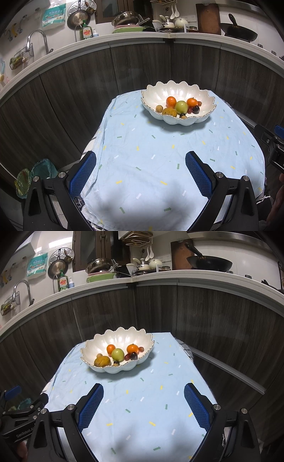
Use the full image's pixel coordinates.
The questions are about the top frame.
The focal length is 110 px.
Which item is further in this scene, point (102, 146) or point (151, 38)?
point (151, 38)

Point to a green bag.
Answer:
[40, 170]

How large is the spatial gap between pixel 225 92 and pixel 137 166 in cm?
58.7

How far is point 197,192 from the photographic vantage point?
0.563 feet

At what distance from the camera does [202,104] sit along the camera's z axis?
0.387m

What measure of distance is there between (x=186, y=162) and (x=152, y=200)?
13.9 cm

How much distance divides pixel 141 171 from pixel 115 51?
563mm

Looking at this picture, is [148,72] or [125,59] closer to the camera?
[125,59]

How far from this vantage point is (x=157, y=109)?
38.7 centimetres

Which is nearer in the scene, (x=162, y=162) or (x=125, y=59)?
(x=162, y=162)

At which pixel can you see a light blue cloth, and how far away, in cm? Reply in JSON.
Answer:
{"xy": [159, 160], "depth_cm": 25.4}

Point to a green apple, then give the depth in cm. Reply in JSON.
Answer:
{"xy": [181, 107], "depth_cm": 35.7}

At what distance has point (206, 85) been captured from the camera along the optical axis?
1.811ft

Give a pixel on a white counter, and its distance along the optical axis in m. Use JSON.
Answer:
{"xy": [124, 38], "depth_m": 0.448}

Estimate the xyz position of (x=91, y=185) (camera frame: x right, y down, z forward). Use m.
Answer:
(-0.113, 0.148, 0.202)

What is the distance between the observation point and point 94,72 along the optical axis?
1.597 feet

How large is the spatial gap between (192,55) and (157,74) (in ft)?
0.937

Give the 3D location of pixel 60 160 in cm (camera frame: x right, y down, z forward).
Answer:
(-57.3, 28.3, 59.7)

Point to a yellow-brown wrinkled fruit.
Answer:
(169, 112)

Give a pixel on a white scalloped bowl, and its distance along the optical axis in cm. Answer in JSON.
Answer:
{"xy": [177, 93], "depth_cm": 46.8}

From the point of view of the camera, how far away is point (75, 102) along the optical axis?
1.666 ft

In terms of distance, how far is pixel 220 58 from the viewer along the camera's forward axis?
387mm

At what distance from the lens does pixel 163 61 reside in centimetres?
67.9
